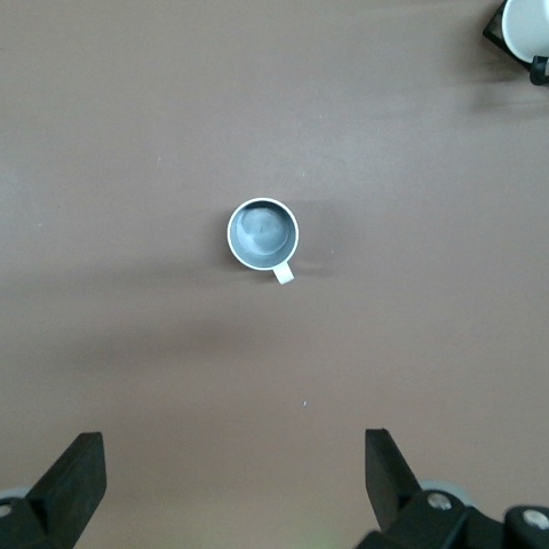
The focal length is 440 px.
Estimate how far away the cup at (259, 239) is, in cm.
55.9
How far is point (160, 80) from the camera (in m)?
0.572
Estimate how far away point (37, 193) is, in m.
0.597
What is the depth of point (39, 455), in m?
0.661
